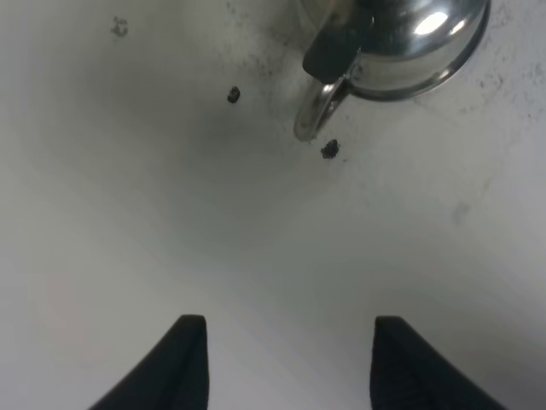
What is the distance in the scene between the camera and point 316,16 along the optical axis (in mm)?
196

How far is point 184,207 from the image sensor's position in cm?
31.0

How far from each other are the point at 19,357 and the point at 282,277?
0.190 meters

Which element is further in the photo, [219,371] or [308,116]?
[219,371]

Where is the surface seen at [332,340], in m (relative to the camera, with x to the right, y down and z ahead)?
(0.035, 0.080, 0.302)

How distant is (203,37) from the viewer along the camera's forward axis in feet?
0.959

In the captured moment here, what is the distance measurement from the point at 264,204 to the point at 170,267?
0.236 ft

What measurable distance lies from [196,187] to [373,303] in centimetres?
12.2

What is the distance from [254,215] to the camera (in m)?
0.301

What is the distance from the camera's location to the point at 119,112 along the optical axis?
0.309m

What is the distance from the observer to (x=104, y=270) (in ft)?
1.071

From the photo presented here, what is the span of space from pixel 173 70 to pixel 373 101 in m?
0.115

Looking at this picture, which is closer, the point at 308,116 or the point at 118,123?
the point at 308,116

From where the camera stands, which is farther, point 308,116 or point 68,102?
point 68,102

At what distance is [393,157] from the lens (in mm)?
281

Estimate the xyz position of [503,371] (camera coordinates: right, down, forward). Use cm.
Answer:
(12.5, 9.1, 28.4)

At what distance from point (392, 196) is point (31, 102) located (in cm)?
22.3

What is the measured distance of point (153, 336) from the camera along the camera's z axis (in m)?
0.326

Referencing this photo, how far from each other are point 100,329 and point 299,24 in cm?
22.2

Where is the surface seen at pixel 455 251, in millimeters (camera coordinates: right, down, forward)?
(99, 26, 281)

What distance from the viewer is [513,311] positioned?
27.8 centimetres
